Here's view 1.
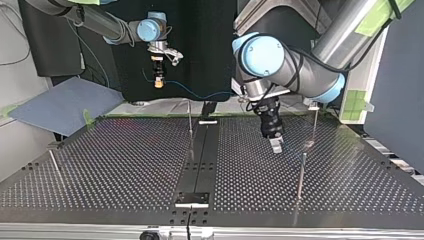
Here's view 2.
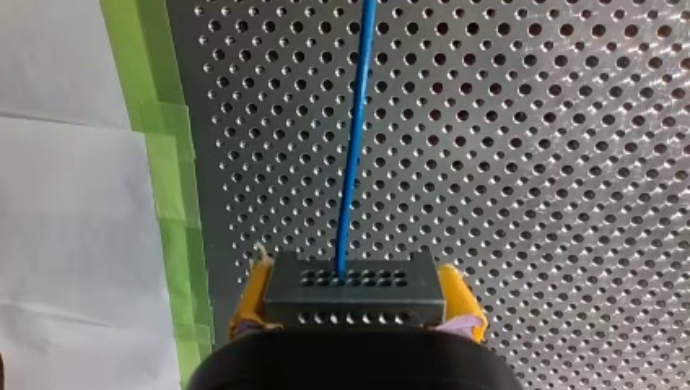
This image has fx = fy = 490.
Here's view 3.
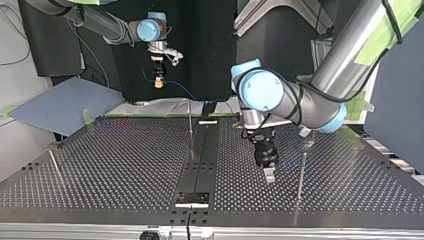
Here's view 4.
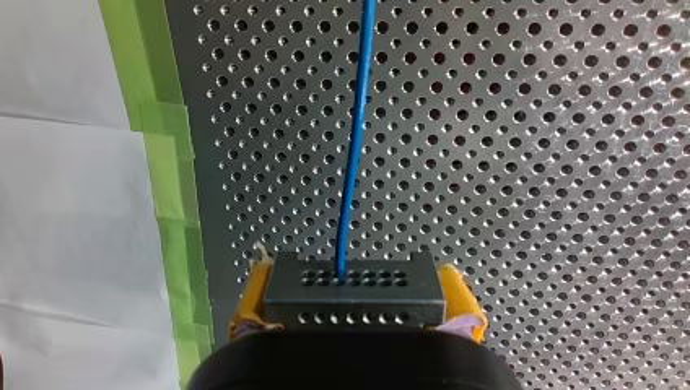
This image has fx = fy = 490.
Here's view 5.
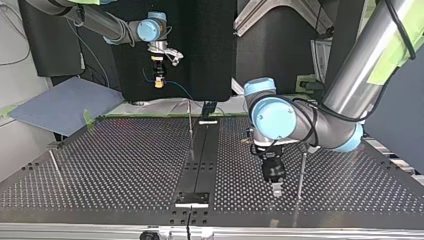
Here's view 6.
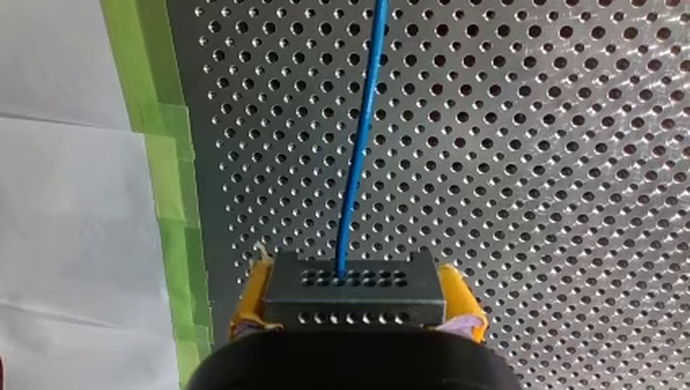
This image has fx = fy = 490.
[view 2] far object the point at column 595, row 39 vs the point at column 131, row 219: The point at column 131, row 219.
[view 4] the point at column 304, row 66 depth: 36 cm.
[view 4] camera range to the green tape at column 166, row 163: 42 cm.
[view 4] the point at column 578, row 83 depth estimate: 34 cm.
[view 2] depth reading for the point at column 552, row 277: 42 cm.
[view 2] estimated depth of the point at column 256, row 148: 40 cm.
